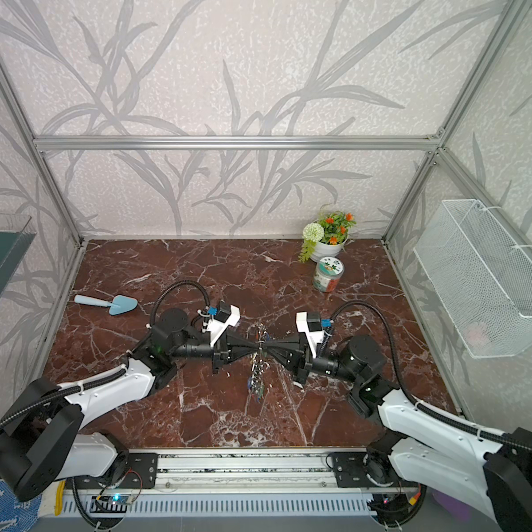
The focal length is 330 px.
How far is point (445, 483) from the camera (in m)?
0.538
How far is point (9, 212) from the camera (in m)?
0.898
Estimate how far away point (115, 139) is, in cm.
96.1
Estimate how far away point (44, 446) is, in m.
0.420
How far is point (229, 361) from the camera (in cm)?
70.5
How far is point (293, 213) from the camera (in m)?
1.214
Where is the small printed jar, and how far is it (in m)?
(328, 270), 1.035 m
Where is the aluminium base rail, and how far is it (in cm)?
(319, 484), 74.6 cm
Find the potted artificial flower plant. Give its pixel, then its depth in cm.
(326, 236), 106.2 cm
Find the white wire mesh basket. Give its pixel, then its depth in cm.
(489, 308), 79.8 cm
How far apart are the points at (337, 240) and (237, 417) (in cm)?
62.3
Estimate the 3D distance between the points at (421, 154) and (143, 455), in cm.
116.6
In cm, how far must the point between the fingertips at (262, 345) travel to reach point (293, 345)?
6.9
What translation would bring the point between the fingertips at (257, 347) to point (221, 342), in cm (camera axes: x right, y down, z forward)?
-8.0, -2.1, -3.9
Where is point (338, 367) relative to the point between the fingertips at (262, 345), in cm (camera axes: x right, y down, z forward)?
14.7, 3.3, -4.8
